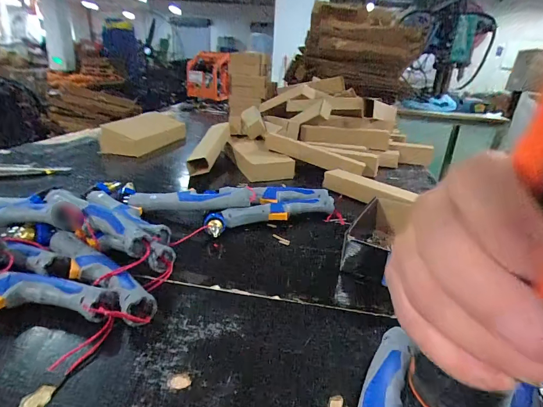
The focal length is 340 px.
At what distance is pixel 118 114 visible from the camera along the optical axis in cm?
207.6

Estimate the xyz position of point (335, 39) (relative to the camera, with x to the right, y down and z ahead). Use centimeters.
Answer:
(30.5, -77.7, 159.7)

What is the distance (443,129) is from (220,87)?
5.034 feet

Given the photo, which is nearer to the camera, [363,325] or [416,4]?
[363,325]

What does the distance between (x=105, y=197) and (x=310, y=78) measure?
116.9 centimetres

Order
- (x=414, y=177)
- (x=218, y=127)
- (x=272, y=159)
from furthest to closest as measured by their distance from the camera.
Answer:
(x=218, y=127)
(x=414, y=177)
(x=272, y=159)

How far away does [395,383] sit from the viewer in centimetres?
29.4

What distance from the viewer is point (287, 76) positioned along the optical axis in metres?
2.064

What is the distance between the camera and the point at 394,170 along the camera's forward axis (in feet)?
3.236

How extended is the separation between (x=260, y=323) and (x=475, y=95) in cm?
191.7

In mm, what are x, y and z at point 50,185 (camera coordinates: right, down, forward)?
(-532, -44, 812)

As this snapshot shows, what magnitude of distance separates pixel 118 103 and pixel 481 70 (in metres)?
2.063

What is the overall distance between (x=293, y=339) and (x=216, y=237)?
23.4 centimetres

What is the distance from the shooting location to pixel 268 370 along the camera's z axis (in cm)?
34.3

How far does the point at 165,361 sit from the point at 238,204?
12.98 inches

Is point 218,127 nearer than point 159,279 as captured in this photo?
No

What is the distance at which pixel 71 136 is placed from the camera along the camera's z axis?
1219mm

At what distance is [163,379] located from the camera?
324mm

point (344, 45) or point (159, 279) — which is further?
point (344, 45)

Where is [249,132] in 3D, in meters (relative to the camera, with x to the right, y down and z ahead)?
(-0.071, -0.224, 1.066)

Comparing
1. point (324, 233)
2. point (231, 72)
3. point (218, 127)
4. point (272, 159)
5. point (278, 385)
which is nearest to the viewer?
point (278, 385)

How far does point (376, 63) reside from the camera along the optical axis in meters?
1.642

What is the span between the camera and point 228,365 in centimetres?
34.3
